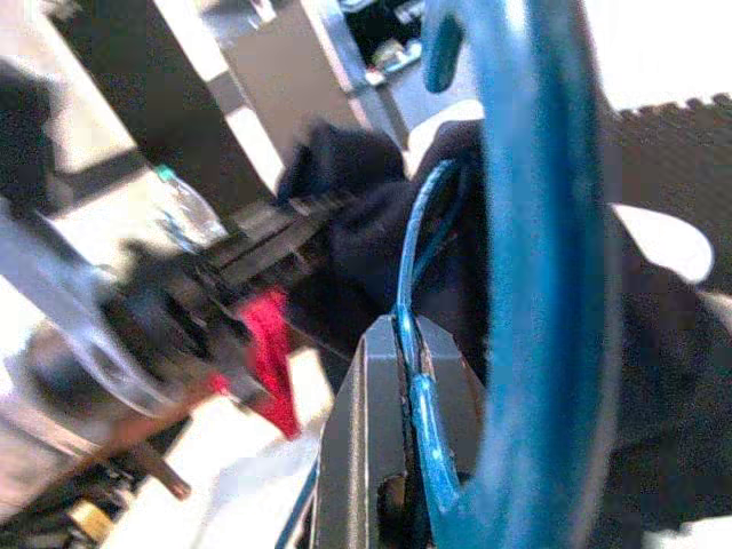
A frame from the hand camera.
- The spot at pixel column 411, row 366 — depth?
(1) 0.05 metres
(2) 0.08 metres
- 2
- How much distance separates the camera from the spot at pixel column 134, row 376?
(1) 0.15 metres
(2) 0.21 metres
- 1
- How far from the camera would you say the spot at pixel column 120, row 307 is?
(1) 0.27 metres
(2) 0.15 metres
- 2
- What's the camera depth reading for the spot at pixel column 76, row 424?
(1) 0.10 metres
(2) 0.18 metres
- 2
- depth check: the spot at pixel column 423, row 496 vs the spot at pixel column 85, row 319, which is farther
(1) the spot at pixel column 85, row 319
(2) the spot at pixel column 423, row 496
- 1
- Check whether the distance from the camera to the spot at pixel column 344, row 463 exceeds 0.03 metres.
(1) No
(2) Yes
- 2
